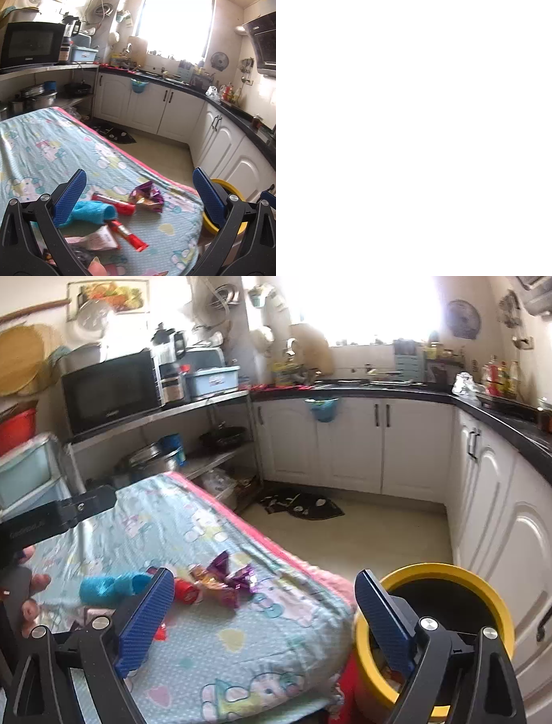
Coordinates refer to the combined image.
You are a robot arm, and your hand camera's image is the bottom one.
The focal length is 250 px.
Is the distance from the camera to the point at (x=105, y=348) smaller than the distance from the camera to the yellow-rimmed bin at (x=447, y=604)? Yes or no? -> no
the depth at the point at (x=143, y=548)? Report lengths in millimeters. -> I'd estimate 421 mm.
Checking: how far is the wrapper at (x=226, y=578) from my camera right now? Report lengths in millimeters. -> Approximately 321 mm.
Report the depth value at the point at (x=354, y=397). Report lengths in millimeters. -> Looks like 1231 mm.
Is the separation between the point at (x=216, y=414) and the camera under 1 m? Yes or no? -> no
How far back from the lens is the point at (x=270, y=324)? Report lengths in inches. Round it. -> I'd say 67 in.
